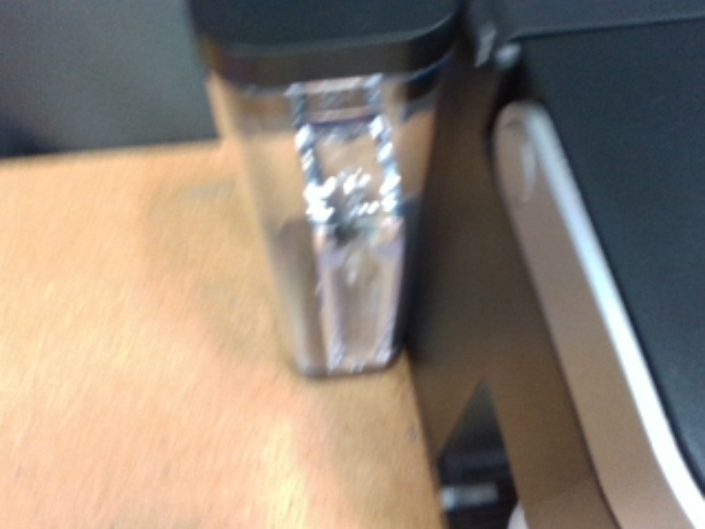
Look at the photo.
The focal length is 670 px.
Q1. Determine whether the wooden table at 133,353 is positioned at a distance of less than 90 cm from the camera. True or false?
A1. True

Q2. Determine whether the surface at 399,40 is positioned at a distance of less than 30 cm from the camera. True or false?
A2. True

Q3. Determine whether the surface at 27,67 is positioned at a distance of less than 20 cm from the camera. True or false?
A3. False

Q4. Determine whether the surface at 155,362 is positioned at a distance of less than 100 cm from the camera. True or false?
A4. True

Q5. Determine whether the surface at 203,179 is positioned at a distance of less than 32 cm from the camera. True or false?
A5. False

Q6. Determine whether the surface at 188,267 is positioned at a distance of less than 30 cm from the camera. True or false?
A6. False

